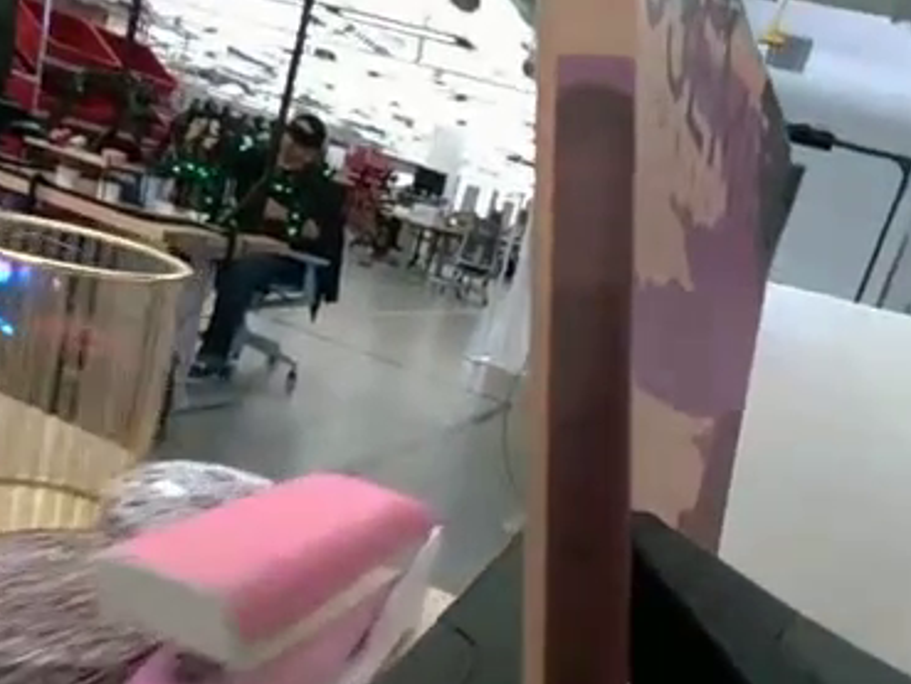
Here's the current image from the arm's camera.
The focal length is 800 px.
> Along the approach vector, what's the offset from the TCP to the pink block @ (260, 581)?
0.031m
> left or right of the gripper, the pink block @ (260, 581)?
left
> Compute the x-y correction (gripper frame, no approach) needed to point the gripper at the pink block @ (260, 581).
0.057m left and 0.024m down
